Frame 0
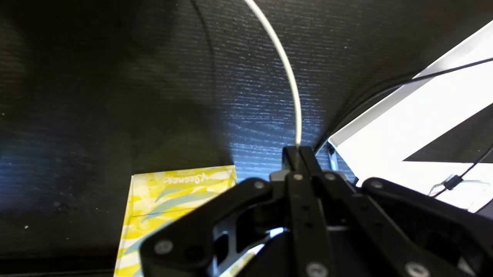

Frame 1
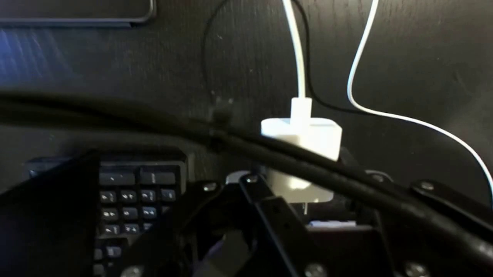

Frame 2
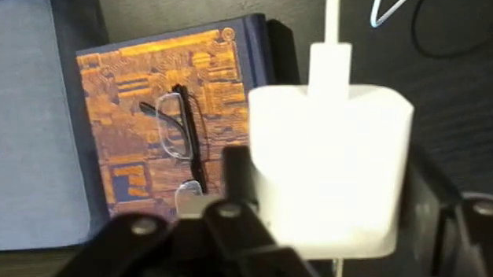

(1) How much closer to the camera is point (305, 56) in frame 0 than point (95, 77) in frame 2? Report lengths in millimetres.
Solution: 214 millimetres
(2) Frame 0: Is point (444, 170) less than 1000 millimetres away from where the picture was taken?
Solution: yep
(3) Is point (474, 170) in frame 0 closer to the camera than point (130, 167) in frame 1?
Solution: nope
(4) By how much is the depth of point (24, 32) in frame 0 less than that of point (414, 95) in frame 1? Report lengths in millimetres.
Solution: 82 millimetres
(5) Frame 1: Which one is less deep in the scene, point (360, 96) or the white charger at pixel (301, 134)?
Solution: the white charger at pixel (301, 134)
